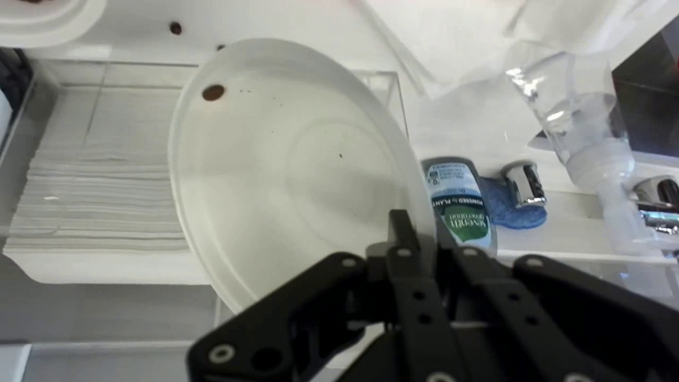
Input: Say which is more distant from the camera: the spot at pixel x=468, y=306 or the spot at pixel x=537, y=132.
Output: the spot at pixel x=537, y=132
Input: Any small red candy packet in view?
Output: no
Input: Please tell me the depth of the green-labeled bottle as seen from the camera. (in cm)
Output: 45.7 centimeters
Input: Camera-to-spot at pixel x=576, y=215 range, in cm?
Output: 57.9 centimeters
